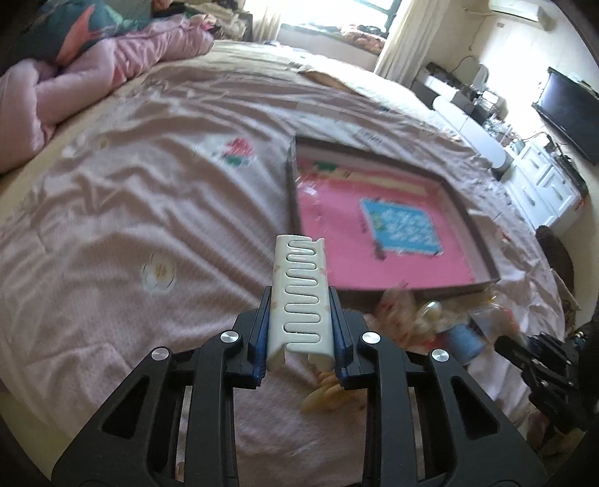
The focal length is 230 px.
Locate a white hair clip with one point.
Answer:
(301, 296)

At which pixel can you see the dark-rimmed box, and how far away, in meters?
(480, 244), 0.285 meters

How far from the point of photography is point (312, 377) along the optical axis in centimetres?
14.7

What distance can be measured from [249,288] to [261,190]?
12.4 cm

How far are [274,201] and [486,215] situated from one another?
0.435 metres

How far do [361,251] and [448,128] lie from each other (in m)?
1.182

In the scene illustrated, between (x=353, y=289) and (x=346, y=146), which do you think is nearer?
(x=353, y=289)

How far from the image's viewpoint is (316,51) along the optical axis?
79.35 inches

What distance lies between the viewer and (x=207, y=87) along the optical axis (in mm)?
430

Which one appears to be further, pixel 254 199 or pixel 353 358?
pixel 254 199

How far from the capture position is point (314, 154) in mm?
319

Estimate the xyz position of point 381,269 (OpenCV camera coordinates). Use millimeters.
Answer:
(89, 33, 237)

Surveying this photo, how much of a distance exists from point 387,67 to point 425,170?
8.402 ft

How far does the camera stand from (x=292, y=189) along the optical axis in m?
0.242

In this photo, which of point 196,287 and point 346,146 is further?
point 346,146

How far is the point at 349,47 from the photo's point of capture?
1945 mm

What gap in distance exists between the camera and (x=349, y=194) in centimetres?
30.0

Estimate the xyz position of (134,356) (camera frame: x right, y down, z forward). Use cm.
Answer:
(-12.1, 8.6, 12.2)

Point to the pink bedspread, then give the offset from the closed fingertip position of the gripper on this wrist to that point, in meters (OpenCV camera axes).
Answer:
(131, 210), offset (-0.174, -0.064, 0.062)

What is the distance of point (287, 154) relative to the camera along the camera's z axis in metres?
0.311
